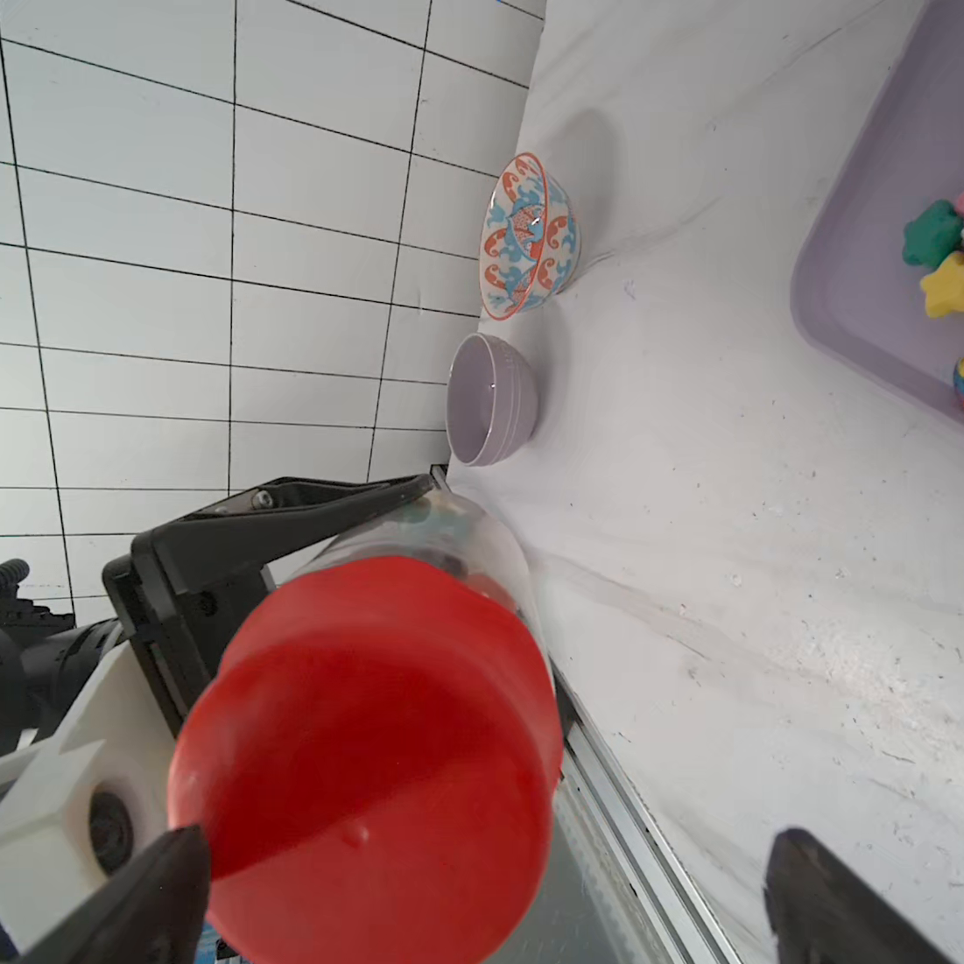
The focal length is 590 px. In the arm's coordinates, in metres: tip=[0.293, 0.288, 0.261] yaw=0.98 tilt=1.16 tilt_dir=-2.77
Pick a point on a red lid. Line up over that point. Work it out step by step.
Red lid: at (366, 763)
Going straight down, the gripper lands at: (489, 860)
Offset right in the image ≈ -0.001 m
Offset up in the image ≈ 0.016 m
Image right, in the arm's axes = (cos(yaw), sin(yaw)) = (cos(0.98), sin(0.98)) = (0.557, 0.830)
Image up, in the arm's axes = (-sin(yaw), cos(yaw)) = (-0.830, 0.557)
Move = offset right · image right + offset up · image up = -0.001 · (0.557, 0.830) + 0.016 · (-0.830, 0.557) = (-0.014, 0.008) m
Target = tip + move = (0.293, 0.288) + (-0.014, 0.008) = (0.279, 0.296) m
Distance to move = √((-0.014)² + 0.008²) = 0.016 m
Lined up before the move (within 0.02 m)? 0.016 < 0.02, so yes
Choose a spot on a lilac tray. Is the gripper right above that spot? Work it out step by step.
Lilac tray: at (862, 319)
Going straight down, the gripper lands at: (489, 860)
Offset right in the image ≈ -0.070 m (as if seen from straight overhead; perspective puts the point's pixel right of the landing spot)
Offset up in the image ≈ 0.160 m
Image right, in the arm's axes = (cos(yaw), sin(yaw)) = (cos(0.98), sin(0.98)) = (0.557, 0.830)
Image up, in the arm's axes = (-sin(yaw), cos(yaw)) = (-0.830, 0.557)
Move = offset right · image right + offset up · image up = -0.070 · (0.557, 0.830) + 0.160 · (-0.830, 0.557) = (-0.172, 0.031) m
Target = tip + move = (0.293, 0.288) + (-0.172, 0.031) = (0.121, 0.319) m
Distance to move = √((-0.172)² + 0.031²) = 0.175 m
Lined up (within 0.02 m)? 0.175 ≥ 0.02, so no
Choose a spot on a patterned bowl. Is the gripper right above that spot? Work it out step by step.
Patterned bowl: at (547, 228)
Going straight down, the gripper lands at: (489, 860)
Offset right in the image ≈ -0.273 m (as if seen from straight overhead; perspective puts the point's pixel right of the landing spot)
Offset up in the image ≈ 0.295 m
Image right, in the arm's axes = (cos(yaw), sin(yaw)) = (cos(0.98), sin(0.98)) = (0.557, 0.830)
Image up, in the arm's axes = (-sin(yaw), cos(yaw)) = (-0.830, 0.557)
Move = offset right · image right + offset up · image up = -0.273 · (0.557, 0.830) + 0.295 · (-0.830, 0.557) = (-0.397, -0.062) m
Target = tip + move = (0.293, 0.288) + (-0.397, -0.062) = (-0.104, 0.226) m
Distance to move = √((-0.397)² + (-0.062)²) = 0.402 m
Lined up (within 0.02 m)? 0.402 ≥ 0.02, so no
